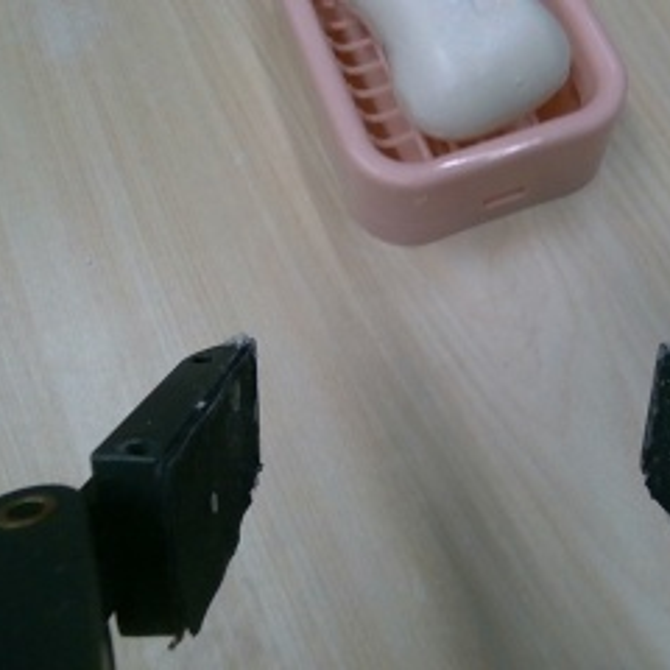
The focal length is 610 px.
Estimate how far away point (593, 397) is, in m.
0.178
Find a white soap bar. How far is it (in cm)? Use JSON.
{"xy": [478, 51], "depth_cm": 16.1}
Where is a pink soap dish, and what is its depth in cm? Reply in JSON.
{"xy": [428, 188], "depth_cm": 16.9}
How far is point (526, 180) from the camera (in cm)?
18.0
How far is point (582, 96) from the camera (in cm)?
17.8
